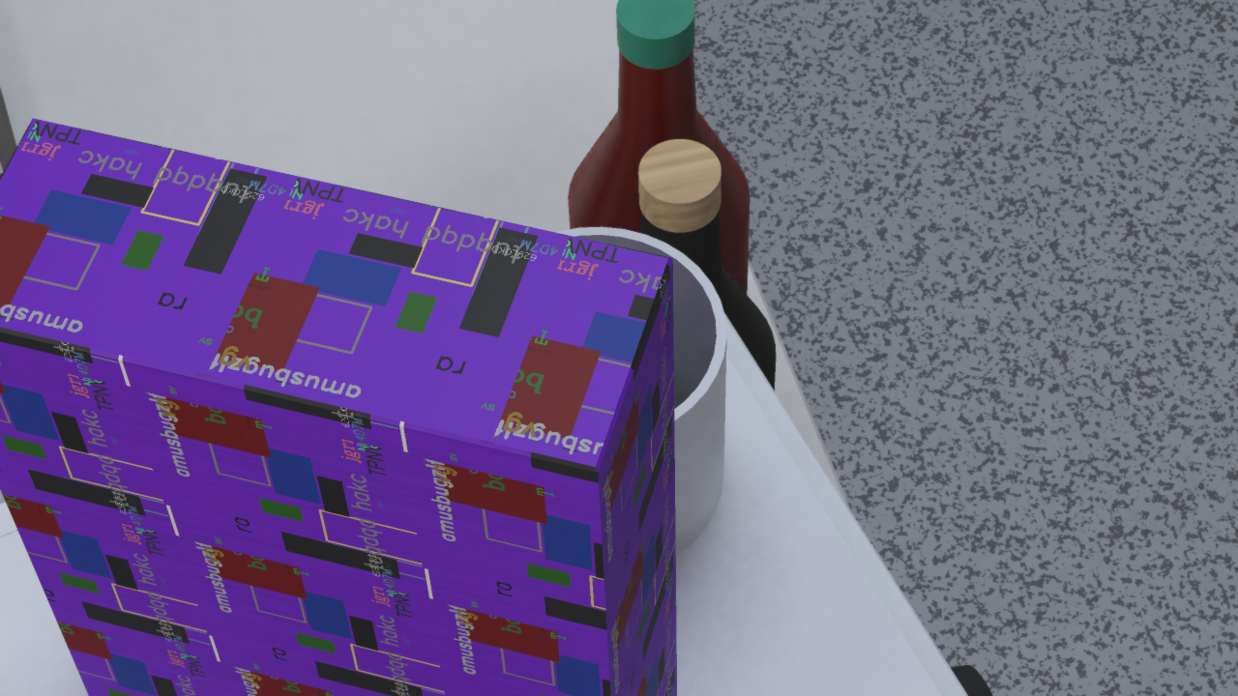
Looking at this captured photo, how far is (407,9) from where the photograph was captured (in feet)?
4.480

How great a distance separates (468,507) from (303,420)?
1.68 inches

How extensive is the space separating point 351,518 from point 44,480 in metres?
0.084

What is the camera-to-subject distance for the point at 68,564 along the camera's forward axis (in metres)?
0.655

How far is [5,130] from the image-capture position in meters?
1.305

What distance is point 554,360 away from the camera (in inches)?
21.92

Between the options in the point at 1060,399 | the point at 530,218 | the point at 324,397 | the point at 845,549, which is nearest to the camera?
the point at 324,397

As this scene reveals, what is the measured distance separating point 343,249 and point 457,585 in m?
0.087

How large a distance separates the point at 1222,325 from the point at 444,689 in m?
1.509

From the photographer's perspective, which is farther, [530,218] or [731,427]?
[530,218]

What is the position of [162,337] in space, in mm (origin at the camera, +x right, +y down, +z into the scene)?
(-102, -2, 563)

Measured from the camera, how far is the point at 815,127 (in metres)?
2.187

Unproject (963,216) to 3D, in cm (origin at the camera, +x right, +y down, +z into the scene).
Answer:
(29.1, -11.2, 212.8)

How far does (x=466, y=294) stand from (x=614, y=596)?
85 millimetres

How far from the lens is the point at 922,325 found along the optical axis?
2.064 meters

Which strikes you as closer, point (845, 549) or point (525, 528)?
point (525, 528)

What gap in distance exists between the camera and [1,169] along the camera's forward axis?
1286mm

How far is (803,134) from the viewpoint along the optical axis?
2183mm

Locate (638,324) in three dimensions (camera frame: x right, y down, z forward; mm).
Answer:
(4, -5, 562)

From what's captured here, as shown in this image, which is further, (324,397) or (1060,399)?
(1060,399)

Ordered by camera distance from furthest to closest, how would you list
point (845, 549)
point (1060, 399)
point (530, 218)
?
point (1060, 399), point (530, 218), point (845, 549)

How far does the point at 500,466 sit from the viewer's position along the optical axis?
0.550 metres
